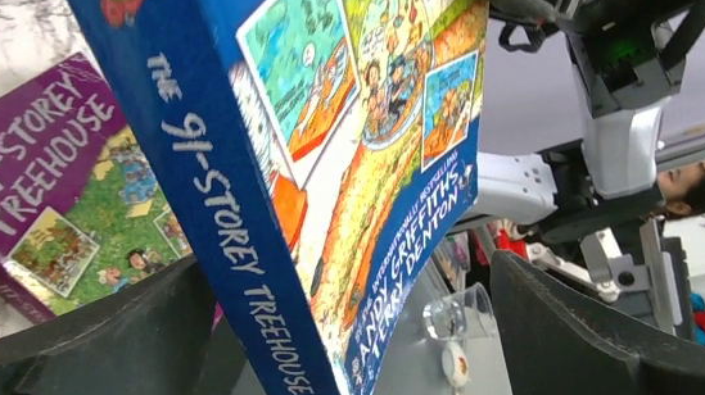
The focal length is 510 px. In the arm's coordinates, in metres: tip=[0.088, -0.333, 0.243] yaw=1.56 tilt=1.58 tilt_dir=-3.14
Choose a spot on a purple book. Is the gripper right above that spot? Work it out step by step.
Purple book: at (68, 219)
Spot straight below the gripper: (354, 261)
Error right in the image ~ 0.008 m (as if seen from straight overhead; perspective puts the point's pixel left of the landing spot)
Error up in the image ~ 0.099 m
Image right, in the arm's axes = (cos(yaw), sin(yaw)) = (cos(1.56), sin(1.56)) = (0.011, 1.000)
Image up, in the arm's axes = (-sin(yaw), cos(yaw)) = (-1.000, 0.011)
Move = error right * image right + error up * image up = 0.008 * (0.011, 1.000) + 0.099 * (-1.000, 0.011) = (-0.099, 0.009) m
New position = tip + move = (0.088, -0.333) + (-0.099, 0.009) = (-0.011, -0.324) m
Distance to move = sqrt((-0.099)**2 + 0.009**2) = 0.099 m
Lined up (within 0.02 m)? 0.099 >= 0.02, so no
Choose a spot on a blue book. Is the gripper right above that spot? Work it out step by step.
Blue book: at (288, 50)
Spot straight below the gripper: (354, 261)
Error right in the image ~ -0.065 m
Error up in the image ~ 0.003 m
Image right, in the arm's axes = (cos(yaw), sin(yaw)) = (cos(1.56), sin(1.56)) = (0.011, 1.000)
Image up, in the arm's axes = (-sin(yaw), cos(yaw)) = (-1.000, 0.011)
Move = error right * image right + error up * image up = -0.065 * (0.011, 1.000) + 0.003 * (-1.000, 0.011) = (-0.004, -0.065) m
New position = tip + move = (0.088, -0.333) + (-0.004, -0.065) = (0.084, -0.398) m
Distance to move = sqrt((-0.004)**2 + (-0.065)**2) = 0.065 m
Lined up (within 0.02 m)? 0.065 >= 0.02, so no
